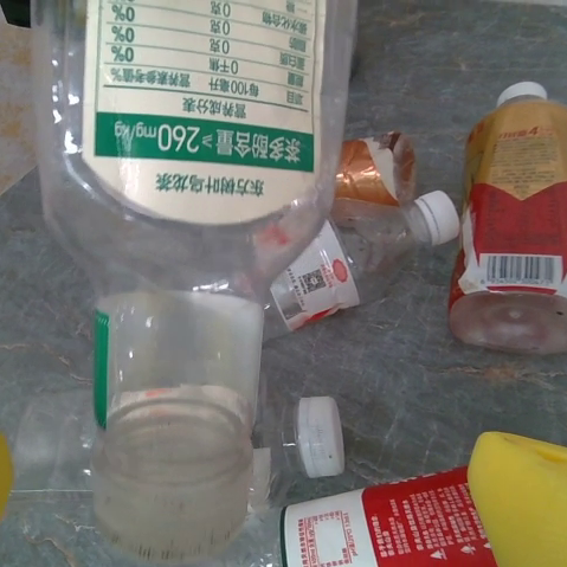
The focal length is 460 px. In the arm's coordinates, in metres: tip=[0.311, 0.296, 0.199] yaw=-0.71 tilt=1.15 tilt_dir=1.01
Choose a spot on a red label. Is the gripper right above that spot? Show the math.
Red label: pixel (425, 526)
Spot straight below the gripper: (341, 548)
Gap right in the image ≈ 0.033 m
Gap up in the image ≈ 0.006 m
Image right, in the arm's axes = (cos(yaw), sin(yaw)) = (cos(-0.71), sin(-0.71)) = (0.758, -0.652)
Image up, in the arm's axes = (-sin(yaw), cos(yaw)) = (0.652, 0.758)
Move = gap right × image right + gap up × image up = 0.033 × (0.758, -0.652) + 0.006 × (0.652, 0.758) = (0.029, -0.017) m
Target = tip + move = (0.311, 0.296) + (0.029, -0.017) = (0.340, 0.279) m
Length of the move = √(0.029² + (-0.017)²) = 0.034 m
Lined up (within 0.02 m)? 0.034 ≥ 0.02, so no
